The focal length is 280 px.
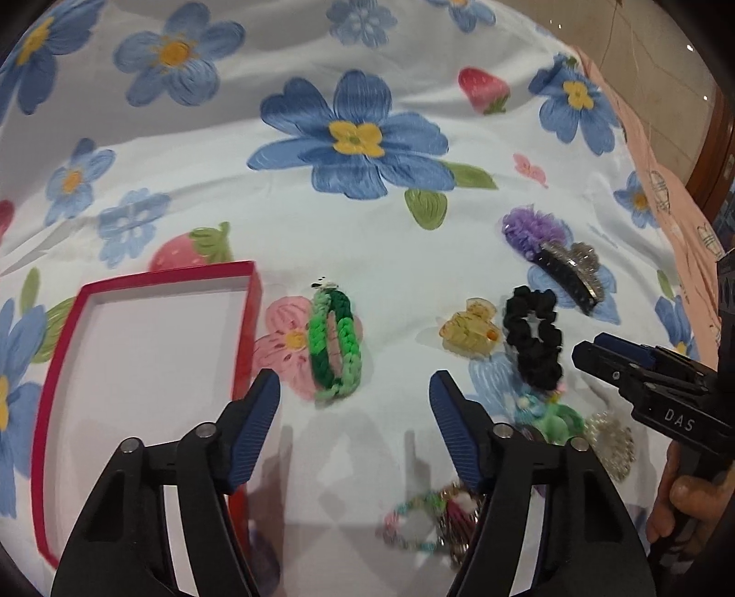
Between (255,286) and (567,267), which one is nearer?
(255,286)

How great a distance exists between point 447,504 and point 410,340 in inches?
4.59

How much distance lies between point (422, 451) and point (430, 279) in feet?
0.451

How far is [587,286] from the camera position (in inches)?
8.53

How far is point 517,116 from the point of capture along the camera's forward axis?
0.397m

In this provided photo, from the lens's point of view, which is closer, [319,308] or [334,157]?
[319,308]

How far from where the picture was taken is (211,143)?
29.8 centimetres

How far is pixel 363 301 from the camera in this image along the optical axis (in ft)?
0.709

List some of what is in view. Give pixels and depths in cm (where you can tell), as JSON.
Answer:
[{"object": "green hair tie", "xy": [563, 420]}, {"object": "white bedsheet", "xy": [285, 221], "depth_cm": 25.6}]

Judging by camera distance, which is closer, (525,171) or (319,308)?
(319,308)

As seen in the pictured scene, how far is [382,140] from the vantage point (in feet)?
1.163

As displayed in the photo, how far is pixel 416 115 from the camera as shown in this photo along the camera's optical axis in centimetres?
38.1

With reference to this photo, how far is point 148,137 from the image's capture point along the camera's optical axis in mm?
263

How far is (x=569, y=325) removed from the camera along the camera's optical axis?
21.2 cm

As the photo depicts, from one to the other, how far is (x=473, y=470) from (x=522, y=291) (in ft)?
0.615

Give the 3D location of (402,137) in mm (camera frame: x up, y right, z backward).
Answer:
(241, 70, -361)

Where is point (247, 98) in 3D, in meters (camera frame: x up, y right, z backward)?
(0.278, -0.145, -0.293)

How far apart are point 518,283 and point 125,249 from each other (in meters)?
0.423
